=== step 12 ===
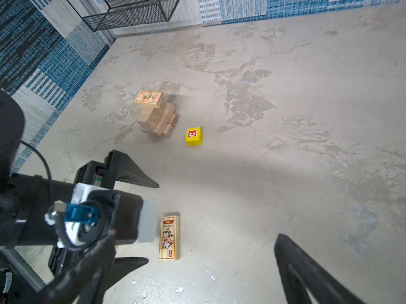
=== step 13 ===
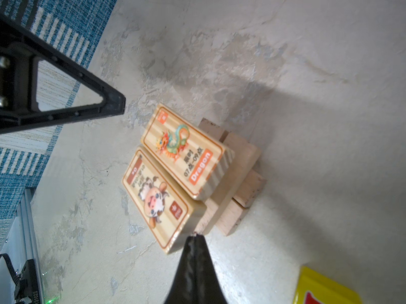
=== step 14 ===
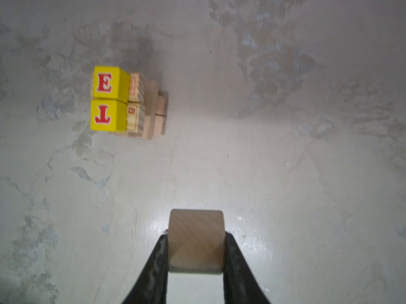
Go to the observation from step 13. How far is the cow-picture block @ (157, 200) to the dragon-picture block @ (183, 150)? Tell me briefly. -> Around 3.1cm, point to point.
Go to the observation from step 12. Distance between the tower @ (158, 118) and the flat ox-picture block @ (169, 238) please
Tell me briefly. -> About 22.1cm, straight-line.
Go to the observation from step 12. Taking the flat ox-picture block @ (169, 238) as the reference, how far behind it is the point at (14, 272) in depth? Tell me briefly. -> Estimated 6.5cm.
